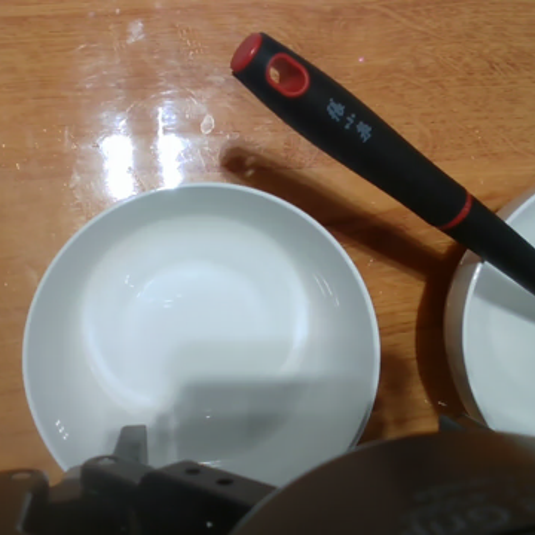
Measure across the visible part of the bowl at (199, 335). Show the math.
Physical span ≈ 18.2 cm
Edge pixels: (28, 318), (378, 343)
Span in the image = sqrt((378 - 28)^2 + (343 - 318)^2) = 351 px
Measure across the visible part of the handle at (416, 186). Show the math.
Physical span ≈ 2.1 cm
Edge pixels: (404, 204), (433, 165)
Span in the image = sqrt((433 - 404)^2 + (204 - 165)^2) = 49 px
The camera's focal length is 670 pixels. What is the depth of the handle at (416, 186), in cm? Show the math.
Depth = focal length * physical span / span in the image = 670 * 2.1 / 49 = 28.7 cm
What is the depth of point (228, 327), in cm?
41.7
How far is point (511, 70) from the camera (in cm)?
42.4
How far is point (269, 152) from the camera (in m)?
0.426
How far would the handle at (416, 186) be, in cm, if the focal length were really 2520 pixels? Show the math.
Depth = focal length * physical span / span in the image = 2520 * 2.1 / 49 = 108.0 cm
